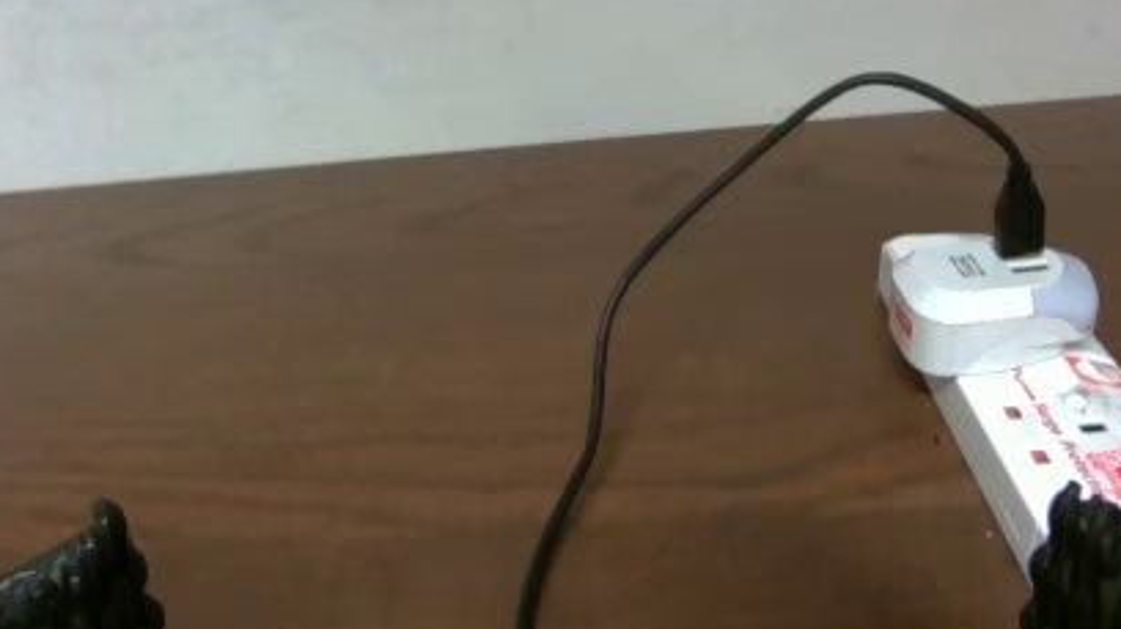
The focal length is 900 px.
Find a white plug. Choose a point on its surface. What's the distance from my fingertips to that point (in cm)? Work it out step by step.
Where the fingertips would meet: pixel (575, 609), depth ~ 9.5 cm
White plug: pixel (990, 311), depth ~ 31.7 cm
Ahead = object depth - fingertip depth = 31.7 - 9.5 = 22.2 cm
Right of the fingertips ~ 14.8 cm
Down from the fingertips ~ -2.4 cm
Total distance = sqrt(ahead**2 + right**2 + down**2) = sqrt(22.2**2 + 14.8**2 + (-2.4)**2) = 26.8 cm
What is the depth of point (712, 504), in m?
0.325
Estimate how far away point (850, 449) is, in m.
0.340
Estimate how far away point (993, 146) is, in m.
0.536
